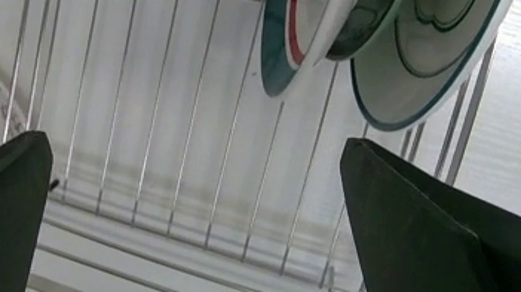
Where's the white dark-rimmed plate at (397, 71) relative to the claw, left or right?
right

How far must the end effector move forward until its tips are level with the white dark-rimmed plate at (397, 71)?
approximately 121 mm

